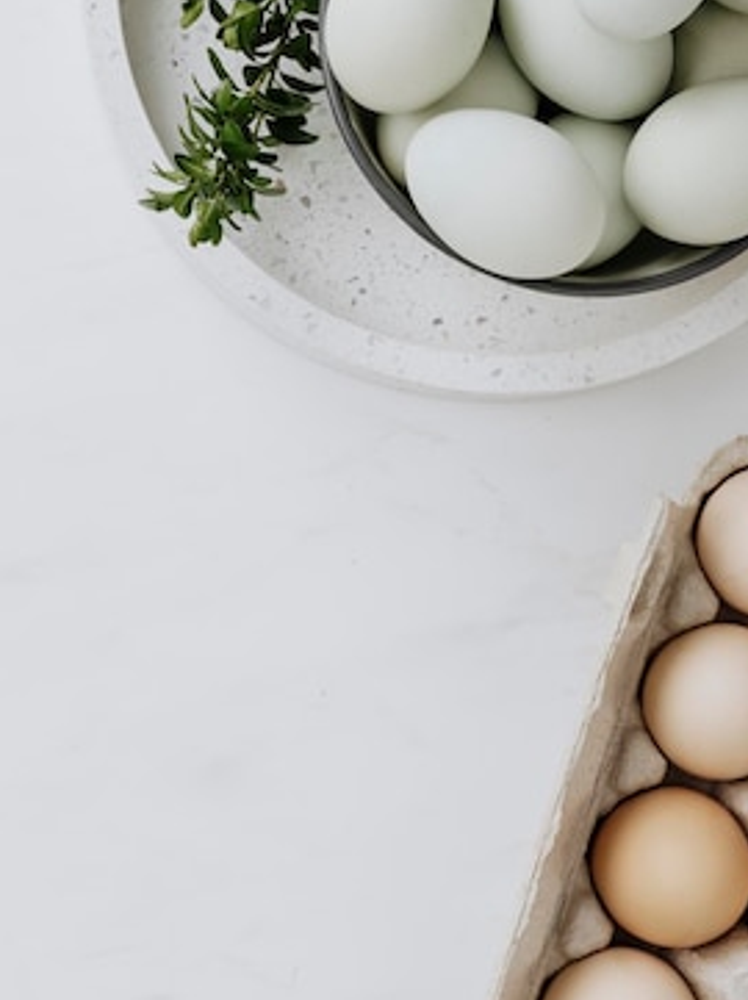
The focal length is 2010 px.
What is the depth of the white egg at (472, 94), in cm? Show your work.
Opposite edges: (381, 164), (521, 73)
Physical span ≈ 6.6 cm
Apparent span = √((521 - 381)² + (164 - 73)²) = 167 px
Distance from the camera = focal length · physical span / apparent span = 2010 · 6.6 / 167 = 79.4 cm
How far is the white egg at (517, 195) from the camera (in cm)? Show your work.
Opposite edges: (410, 196), (603, 196)
Physical span ≈ 7.4 cm
Apparent span = 603 - 410 = 193 px
Distance from the camera = focal length · physical span / apparent span = 2010 · 7.4 / 193 = 77.1 cm
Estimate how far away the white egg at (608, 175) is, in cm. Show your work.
Opposite edges: (564, 115), (589, 270)
Physical span ≈ 6.3 cm
Apparent span = √((589 - 564)² + (270 - 115)²) = 157 px
Distance from the camera = focal length · physical span / apparent span = 2010 · 6.3 / 157 = 80.7 cm
